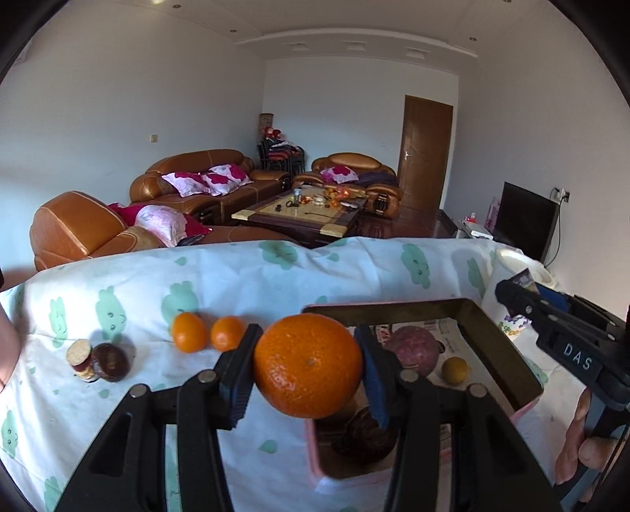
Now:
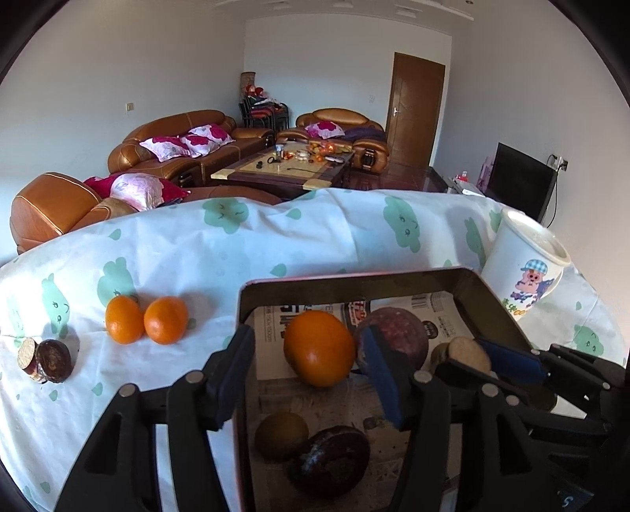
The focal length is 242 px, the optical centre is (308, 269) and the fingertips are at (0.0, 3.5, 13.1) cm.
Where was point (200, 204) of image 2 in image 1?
[256, 244]
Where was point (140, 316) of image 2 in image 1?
[205, 330]
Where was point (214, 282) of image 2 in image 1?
[269, 308]
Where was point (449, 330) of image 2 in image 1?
[454, 347]
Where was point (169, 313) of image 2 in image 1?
[237, 329]
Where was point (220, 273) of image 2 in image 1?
[275, 300]
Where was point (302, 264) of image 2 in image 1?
[340, 296]
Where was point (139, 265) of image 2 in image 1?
[204, 289]
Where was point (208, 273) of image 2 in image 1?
[265, 299]
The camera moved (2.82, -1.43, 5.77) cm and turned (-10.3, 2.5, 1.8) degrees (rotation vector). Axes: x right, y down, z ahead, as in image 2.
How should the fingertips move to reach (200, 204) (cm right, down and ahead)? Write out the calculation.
Same point in image 1: (256, 244)
Lens distortion: too large to triangulate
Depth ≈ 20.4 cm
Right of the camera ≈ -10.1 cm
Down from the camera ≈ -6.1 cm
From the fingertips = (right, down, depth) − fingertips = (-10.1, -6.1, 20.4) − (0.0, 3.5, 13.1) = (-10.1, -9.6, 7.3) cm
Between the fingers? no
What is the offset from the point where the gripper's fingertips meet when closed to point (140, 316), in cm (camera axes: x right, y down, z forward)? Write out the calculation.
Same point in image 1: (205, 330)
Lens distortion: too large to triangulate
Depth ≈ 15.4 cm
Right of the camera ≈ -13.2 cm
Down from the camera ≈ 3.7 cm
From the fingertips = (right, down, depth) − fingertips = (-13.2, 3.7, 15.4) − (0.0, 3.5, 13.1) = (-13.2, 0.2, 2.3) cm
Between the fingers? no
